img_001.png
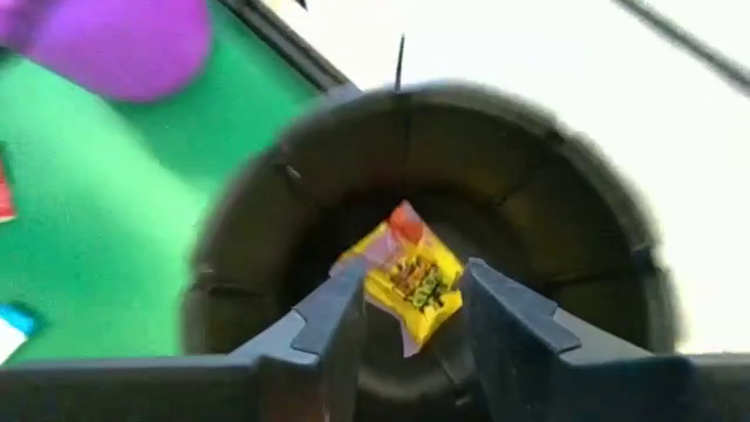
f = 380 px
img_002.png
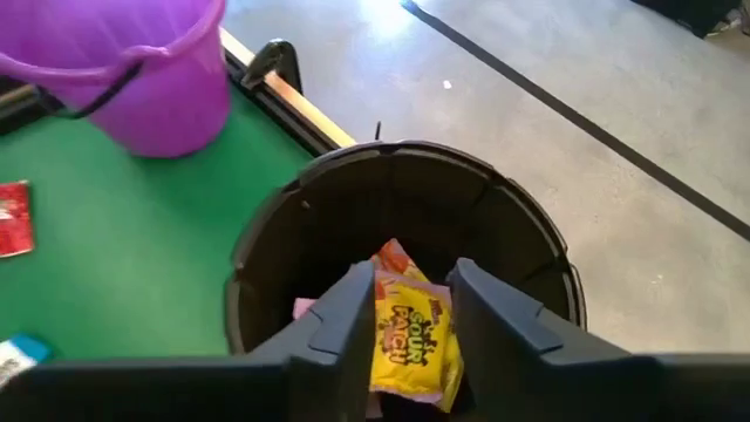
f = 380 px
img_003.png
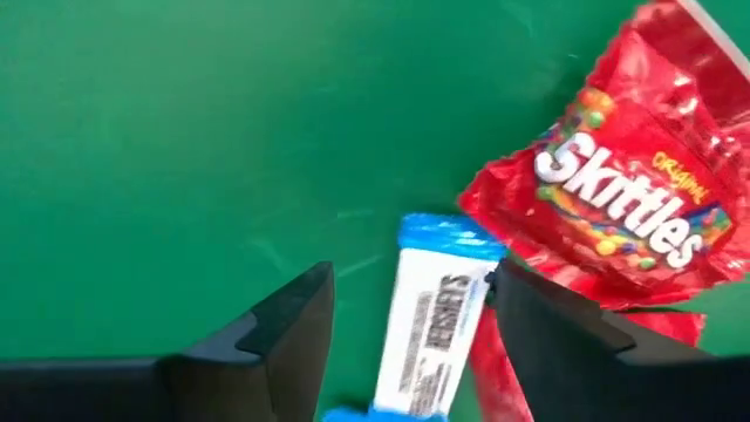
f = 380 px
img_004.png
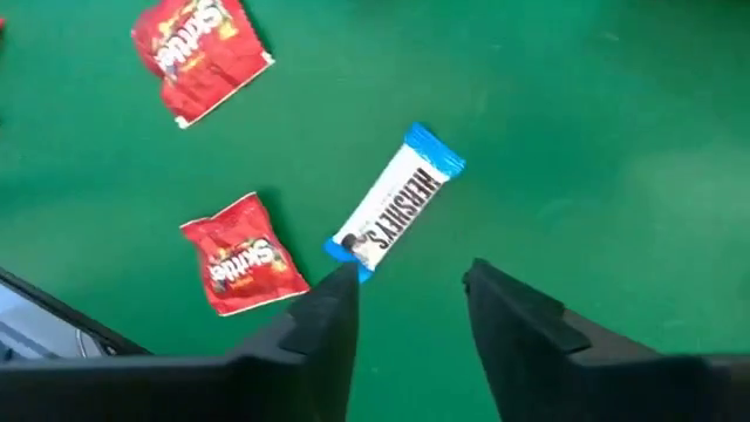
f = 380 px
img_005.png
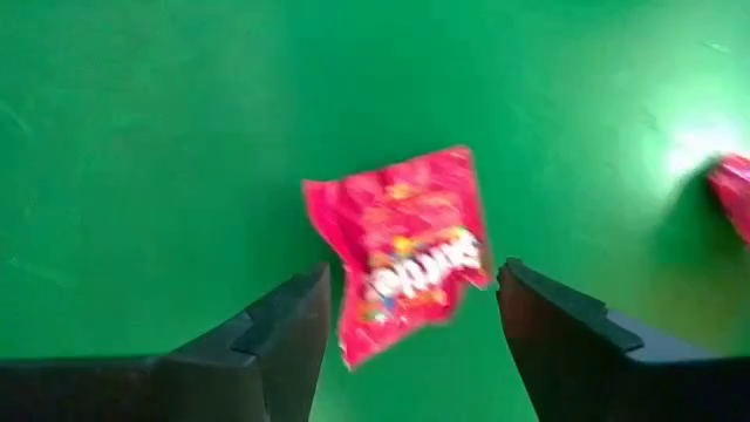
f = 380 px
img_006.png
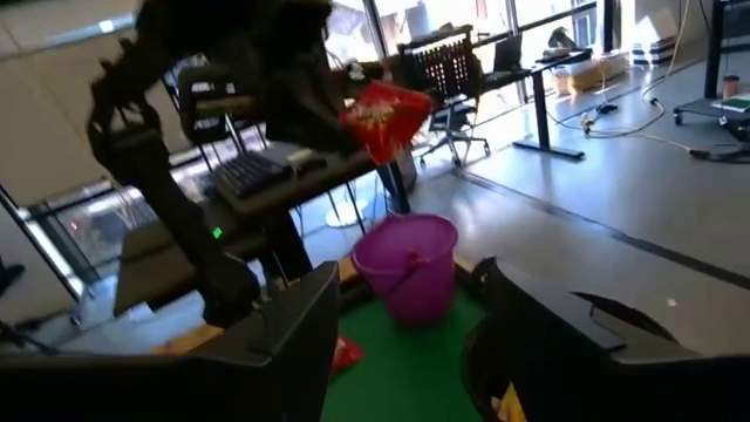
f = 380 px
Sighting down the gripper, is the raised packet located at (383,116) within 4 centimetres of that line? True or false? true
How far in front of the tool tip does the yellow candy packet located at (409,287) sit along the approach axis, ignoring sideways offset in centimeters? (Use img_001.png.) 12.0
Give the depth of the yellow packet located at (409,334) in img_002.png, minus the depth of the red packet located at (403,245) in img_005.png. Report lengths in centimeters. 11.3
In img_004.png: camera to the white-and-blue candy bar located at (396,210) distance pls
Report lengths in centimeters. 20.9
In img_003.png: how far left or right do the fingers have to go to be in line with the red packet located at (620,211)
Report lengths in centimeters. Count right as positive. 5.1
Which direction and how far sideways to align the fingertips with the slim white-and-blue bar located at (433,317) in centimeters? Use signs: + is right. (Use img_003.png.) 0.6
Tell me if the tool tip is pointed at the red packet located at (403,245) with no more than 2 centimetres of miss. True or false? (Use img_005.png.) true
